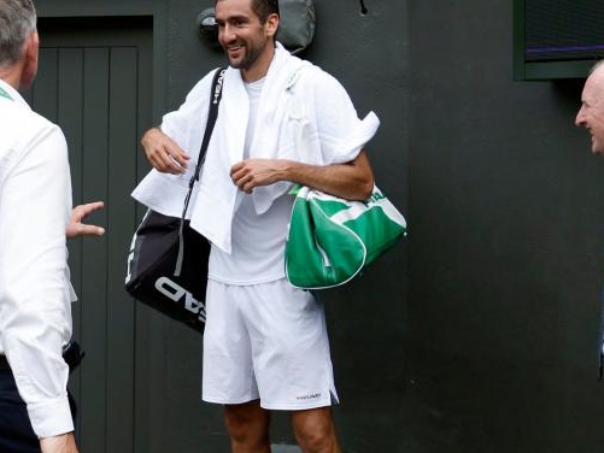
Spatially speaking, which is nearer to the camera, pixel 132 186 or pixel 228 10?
pixel 228 10

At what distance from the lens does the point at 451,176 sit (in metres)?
5.22

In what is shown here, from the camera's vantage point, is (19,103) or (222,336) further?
(222,336)

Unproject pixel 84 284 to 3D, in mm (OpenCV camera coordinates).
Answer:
(-1007, 271, 5997)

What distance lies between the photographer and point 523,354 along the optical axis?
16.8ft

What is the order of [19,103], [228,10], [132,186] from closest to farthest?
[19,103] < [228,10] < [132,186]

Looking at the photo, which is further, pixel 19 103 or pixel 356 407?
pixel 356 407

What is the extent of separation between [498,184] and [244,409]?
1.34 metres

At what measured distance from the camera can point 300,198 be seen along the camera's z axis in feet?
14.6

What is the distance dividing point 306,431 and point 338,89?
48.5 inches

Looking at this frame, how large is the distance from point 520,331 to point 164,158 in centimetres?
158

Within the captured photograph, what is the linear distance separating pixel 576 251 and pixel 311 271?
1.18 m

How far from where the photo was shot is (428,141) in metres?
5.25

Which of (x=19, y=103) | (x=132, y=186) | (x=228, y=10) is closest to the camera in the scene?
(x=19, y=103)

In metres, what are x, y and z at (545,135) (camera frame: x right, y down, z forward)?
(0.95, -0.35, 5.05)

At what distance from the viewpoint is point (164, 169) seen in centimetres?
463

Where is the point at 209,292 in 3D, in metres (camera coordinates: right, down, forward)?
(-0.34, 0.24, 4.73)

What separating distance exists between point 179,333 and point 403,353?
38.4 inches

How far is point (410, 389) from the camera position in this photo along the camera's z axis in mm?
5326

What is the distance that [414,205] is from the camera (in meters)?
5.28

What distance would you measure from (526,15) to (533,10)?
0.11 feet

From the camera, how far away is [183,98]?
217 inches

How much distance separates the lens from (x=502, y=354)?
5.16 metres
